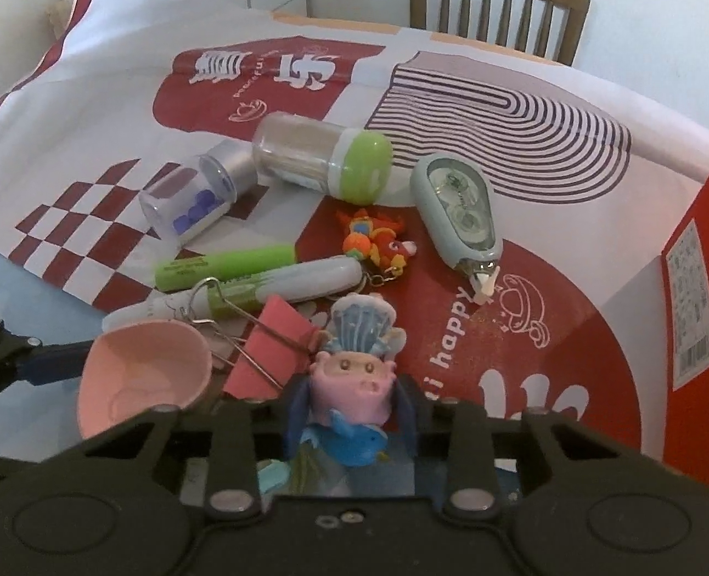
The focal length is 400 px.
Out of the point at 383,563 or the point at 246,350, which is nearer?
the point at 383,563

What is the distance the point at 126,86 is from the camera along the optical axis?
384 millimetres

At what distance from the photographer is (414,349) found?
7.29 inches

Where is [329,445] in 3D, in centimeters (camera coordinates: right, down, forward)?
(-0.9, 5.5, 13.5)

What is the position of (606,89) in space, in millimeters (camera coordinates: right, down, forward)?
(281, -222, 352)

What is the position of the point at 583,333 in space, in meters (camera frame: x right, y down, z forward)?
(0.123, 0.024, 0.195)

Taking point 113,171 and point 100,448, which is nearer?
point 100,448

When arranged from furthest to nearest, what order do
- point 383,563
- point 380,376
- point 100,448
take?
point 380,376, point 100,448, point 383,563

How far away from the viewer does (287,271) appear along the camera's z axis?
0.659ft

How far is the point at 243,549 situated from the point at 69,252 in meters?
0.273

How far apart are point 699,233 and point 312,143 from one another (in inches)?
9.38

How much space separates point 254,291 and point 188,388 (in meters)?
0.057

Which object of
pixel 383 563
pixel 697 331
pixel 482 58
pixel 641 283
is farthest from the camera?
pixel 482 58

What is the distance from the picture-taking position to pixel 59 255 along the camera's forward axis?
23.6 centimetres

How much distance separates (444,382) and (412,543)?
133 millimetres

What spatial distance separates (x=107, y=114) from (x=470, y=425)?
1.469ft

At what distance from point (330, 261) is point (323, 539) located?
0.162 meters

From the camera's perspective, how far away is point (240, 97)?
1.101 ft

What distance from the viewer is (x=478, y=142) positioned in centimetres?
28.0

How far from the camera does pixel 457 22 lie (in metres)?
0.884

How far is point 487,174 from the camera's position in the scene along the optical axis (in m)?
0.263

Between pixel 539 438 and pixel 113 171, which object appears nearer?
pixel 539 438

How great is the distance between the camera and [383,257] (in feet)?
0.679
